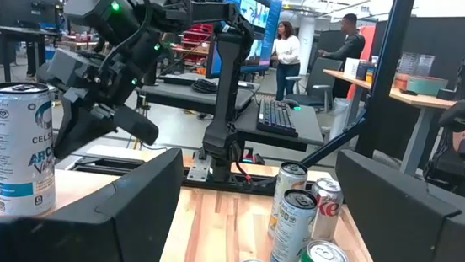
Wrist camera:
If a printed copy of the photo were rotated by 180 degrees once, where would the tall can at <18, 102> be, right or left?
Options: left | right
right
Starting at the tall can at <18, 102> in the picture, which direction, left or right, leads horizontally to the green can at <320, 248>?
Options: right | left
right
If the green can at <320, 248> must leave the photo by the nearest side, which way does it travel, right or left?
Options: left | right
right
